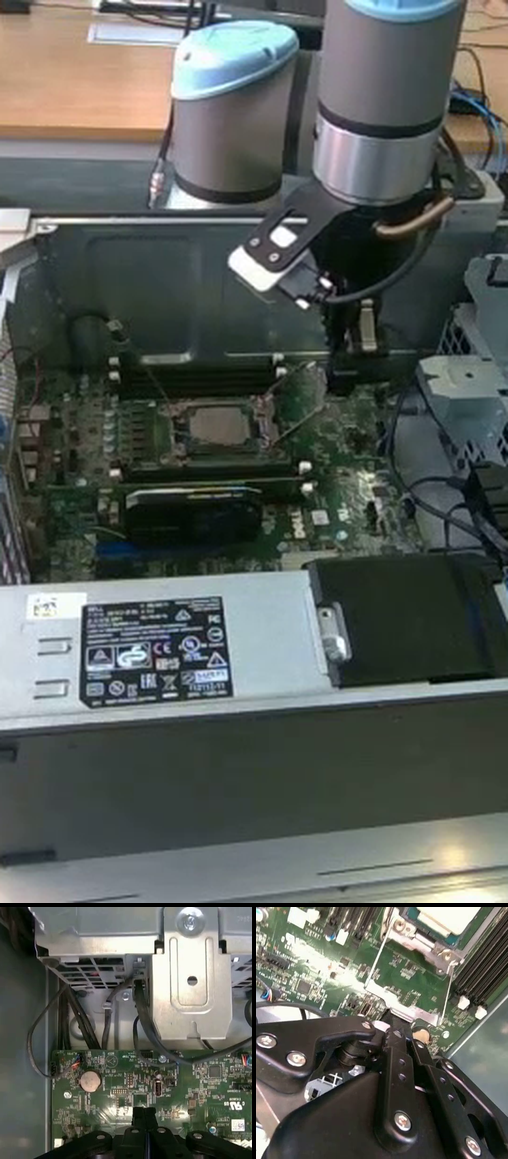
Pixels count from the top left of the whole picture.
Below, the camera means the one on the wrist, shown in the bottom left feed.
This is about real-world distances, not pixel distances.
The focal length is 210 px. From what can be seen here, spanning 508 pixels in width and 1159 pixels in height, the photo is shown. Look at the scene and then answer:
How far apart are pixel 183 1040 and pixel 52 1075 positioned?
0.14m

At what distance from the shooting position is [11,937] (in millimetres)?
138

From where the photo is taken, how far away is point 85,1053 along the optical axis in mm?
209

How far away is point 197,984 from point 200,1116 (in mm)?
138

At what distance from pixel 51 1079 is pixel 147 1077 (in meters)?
0.10

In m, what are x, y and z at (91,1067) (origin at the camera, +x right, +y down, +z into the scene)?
(-0.034, 0.034, 0.208)

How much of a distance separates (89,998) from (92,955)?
9.9 cm

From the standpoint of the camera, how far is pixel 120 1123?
20.1 centimetres

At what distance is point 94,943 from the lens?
0.13 m

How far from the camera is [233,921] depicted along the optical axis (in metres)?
0.13

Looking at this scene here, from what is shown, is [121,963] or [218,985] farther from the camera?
[121,963]

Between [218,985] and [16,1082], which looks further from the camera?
[16,1082]

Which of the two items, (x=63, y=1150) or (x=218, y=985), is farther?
(x=218, y=985)

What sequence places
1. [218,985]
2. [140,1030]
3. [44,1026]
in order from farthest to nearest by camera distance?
[140,1030] > [44,1026] > [218,985]

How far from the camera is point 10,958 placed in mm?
148

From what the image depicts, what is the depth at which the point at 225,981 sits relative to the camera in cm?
12.4

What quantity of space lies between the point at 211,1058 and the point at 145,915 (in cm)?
13.6

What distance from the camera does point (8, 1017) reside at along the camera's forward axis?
145 mm

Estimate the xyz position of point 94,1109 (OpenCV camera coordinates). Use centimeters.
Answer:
(-3.1, 7.6, 20.6)

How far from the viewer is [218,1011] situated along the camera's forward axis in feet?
0.41

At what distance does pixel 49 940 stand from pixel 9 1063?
87 millimetres

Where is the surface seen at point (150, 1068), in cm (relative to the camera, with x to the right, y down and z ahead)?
(2.4, 3.5, 20.6)

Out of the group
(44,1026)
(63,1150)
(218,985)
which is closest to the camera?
(63,1150)
